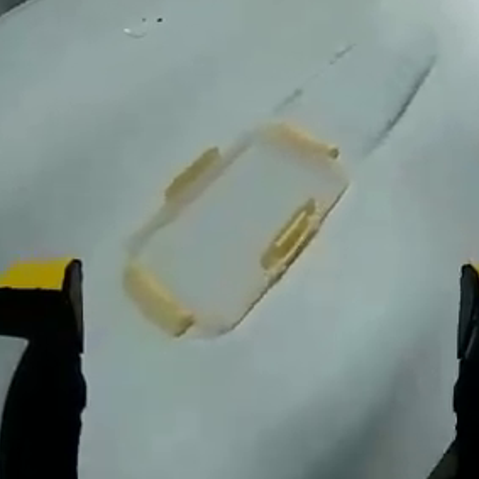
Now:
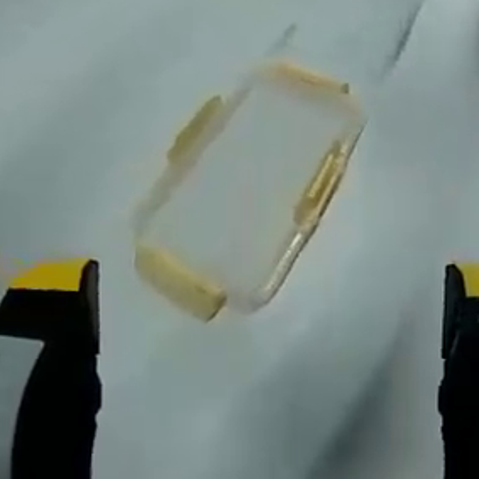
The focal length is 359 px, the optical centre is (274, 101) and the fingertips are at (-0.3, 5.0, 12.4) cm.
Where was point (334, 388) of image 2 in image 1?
[288, 409]
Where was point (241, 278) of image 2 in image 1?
[212, 307]
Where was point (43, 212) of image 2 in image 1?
[51, 223]
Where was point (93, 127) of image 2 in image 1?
[107, 158]
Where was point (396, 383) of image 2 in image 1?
[347, 410]
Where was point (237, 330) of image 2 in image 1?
[203, 350]
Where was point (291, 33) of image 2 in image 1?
[299, 94]
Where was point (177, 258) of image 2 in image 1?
[156, 280]
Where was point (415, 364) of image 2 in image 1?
[365, 394]
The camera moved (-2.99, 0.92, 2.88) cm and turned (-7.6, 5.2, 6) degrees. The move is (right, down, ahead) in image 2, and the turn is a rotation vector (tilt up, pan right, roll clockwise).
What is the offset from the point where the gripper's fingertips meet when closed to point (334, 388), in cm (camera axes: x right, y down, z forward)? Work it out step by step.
In image 1: (288, 409)
Lens distortion: too large to triangulate
Depth ≈ 14.8 cm
Right of the camera ≈ 3.3 cm
Down from the camera ≈ 15.7 cm
From the fingertips = (right, down, depth) − fingertips = (3.3, 15.7, 14.8) − (-0.3, 5.0, 12.4) = (3.6, 10.7, 2.4) cm
Would the fingertips close on that exact spot? no
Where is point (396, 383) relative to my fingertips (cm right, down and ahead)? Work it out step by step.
In image 1: (347, 410)
Lens distortion: too large to triangulate
Depth ≈ 14.5 cm
Right of the camera ≈ 6.8 cm
Down from the camera ≈ 15.7 cm
From the fingertips = (right, down, depth) − fingertips = (6.8, 15.7, 14.5) − (-0.3, 5.0, 12.4) = (7.1, 10.7, 2.1) cm
Would the fingertips close on that exact spot? no
